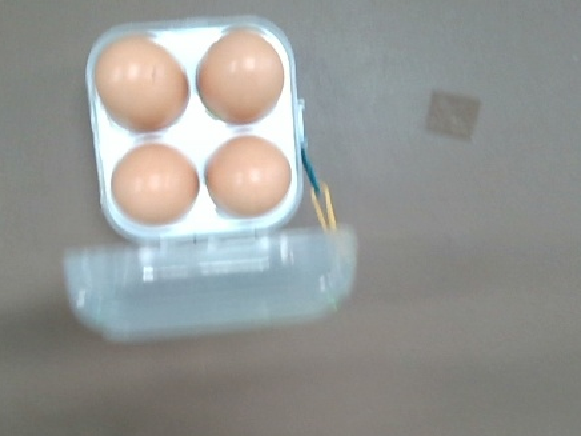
How far is the brown egg located at (x=141, y=83) from me, looking through this camera?
[A] 9 inches
[B] 6 inches
-> A
Does the brown egg located at (x=141, y=83) measure less than 2.3 inches from side to side?
[A] Yes
[B] No
-> A
